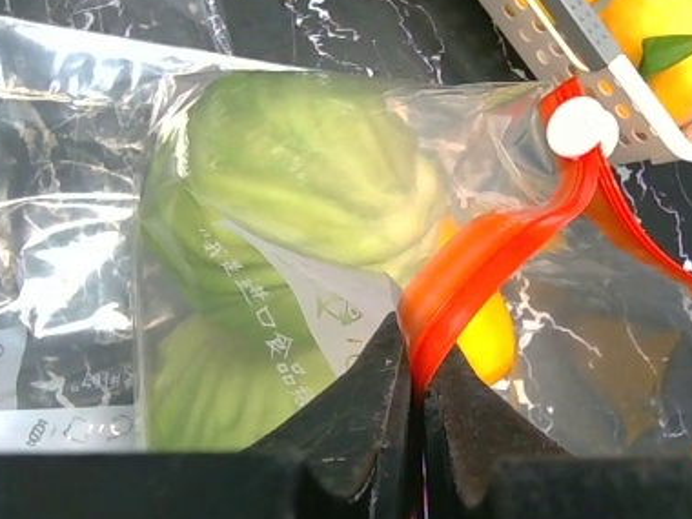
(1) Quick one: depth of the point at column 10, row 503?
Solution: 0.035 meters
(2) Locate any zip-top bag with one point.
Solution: column 621, row 345
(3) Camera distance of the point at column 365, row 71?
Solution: 0.367 meters
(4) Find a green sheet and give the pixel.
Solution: not in view
